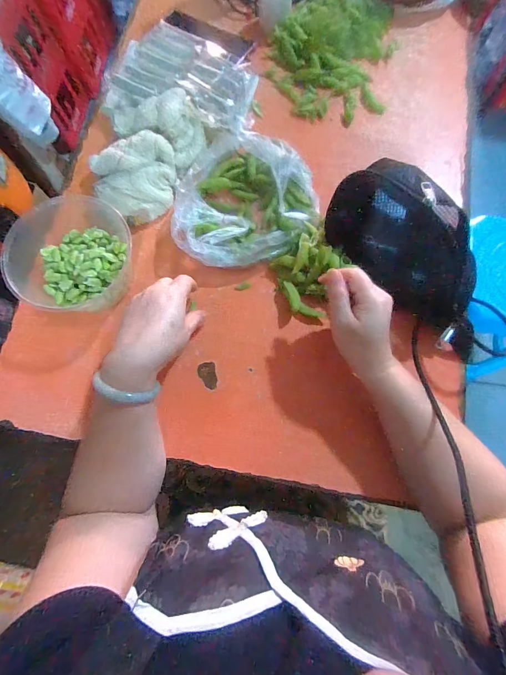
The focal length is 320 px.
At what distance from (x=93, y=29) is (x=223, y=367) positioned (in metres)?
1.824

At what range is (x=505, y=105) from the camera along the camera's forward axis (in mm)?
1507

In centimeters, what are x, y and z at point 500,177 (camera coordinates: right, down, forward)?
(127.0, -82.1, 164.1)

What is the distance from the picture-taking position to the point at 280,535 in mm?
288

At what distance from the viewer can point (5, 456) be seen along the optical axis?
1.135 m

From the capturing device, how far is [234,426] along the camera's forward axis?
0.396 metres

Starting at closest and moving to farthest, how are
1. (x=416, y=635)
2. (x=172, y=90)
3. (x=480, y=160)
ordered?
(x=416, y=635) < (x=172, y=90) < (x=480, y=160)

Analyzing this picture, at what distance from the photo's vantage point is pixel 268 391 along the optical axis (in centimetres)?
40.4

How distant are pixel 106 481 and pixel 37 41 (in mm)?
1587

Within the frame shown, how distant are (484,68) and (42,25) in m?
1.889

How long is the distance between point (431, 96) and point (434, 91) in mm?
13

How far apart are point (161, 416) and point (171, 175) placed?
1.037 ft

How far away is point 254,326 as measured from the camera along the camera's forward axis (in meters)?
0.421

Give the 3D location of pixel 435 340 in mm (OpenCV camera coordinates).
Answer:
(232, 4, 406)

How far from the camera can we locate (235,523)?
0.299 metres

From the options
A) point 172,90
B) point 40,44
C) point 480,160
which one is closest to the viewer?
point 172,90

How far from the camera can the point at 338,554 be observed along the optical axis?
10.97 inches

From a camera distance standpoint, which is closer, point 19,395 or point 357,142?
point 19,395

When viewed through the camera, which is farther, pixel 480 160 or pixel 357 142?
pixel 480 160

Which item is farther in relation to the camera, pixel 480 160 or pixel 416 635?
pixel 480 160

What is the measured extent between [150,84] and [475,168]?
6.185 ft

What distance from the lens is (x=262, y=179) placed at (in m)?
0.455

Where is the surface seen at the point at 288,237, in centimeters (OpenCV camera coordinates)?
(4.8, -13.4, 42.8)
